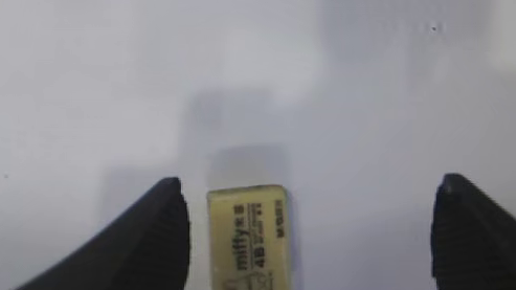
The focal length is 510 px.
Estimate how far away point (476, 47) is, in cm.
17.4
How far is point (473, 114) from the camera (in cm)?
17.3
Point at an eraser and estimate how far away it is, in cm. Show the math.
Position in the image: (249, 246)
Edge pixels: (210, 251), (290, 247)
Apparent size = sqrt((290 - 210)^2 + (251 - 247)^2) = 80 px
Real size ≈ 2.2 cm
Depth = focal length * real size / apparent size = 510 * 2.2 / 80 = 14.0 cm
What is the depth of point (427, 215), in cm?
16.8
